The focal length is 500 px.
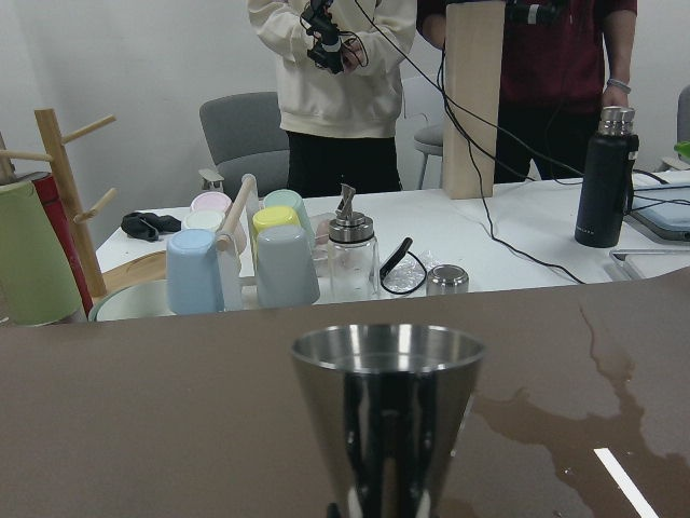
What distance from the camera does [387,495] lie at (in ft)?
0.59

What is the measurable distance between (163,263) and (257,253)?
37.8 centimetres

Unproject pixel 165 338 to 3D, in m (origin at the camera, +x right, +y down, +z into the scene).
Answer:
(-0.173, 0.073, 0.481)

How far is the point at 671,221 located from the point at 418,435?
2.873 ft

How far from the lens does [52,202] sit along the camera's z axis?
0.60 meters

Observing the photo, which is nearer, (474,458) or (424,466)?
(424,466)

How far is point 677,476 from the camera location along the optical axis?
12.17 inches

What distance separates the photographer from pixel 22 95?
2.09 metres

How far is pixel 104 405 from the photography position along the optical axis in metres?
0.40

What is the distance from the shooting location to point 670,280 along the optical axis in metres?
0.53

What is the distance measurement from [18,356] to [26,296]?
0.324ft

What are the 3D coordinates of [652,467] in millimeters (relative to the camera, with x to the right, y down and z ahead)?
(195, 130, 316)

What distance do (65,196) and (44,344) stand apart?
28.8 centimetres

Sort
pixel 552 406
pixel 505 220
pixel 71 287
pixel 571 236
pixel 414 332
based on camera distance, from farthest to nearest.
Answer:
pixel 505 220 > pixel 571 236 > pixel 71 287 > pixel 552 406 > pixel 414 332

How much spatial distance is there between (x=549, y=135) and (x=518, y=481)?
1316 mm

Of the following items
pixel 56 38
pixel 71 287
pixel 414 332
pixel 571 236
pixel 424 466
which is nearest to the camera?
pixel 424 466

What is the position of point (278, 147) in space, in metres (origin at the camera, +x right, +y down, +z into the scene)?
(-0.276, -0.473, 2.072)

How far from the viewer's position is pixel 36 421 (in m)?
0.39

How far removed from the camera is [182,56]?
2.11 m

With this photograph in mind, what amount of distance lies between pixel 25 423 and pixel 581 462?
403mm

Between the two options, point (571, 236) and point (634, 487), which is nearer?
point (634, 487)

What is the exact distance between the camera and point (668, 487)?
30.2 centimetres

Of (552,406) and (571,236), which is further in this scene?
(571,236)
